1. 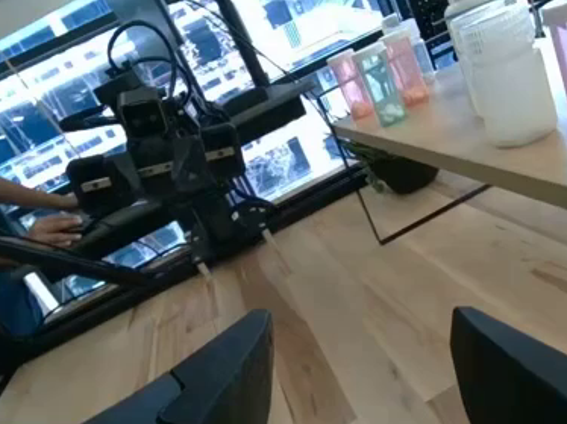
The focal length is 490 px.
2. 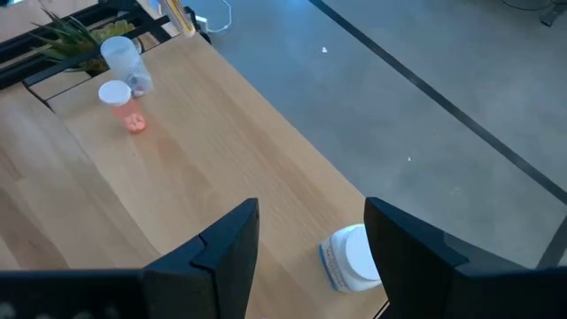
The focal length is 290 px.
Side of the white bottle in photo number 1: right.
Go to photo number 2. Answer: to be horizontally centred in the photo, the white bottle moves right.
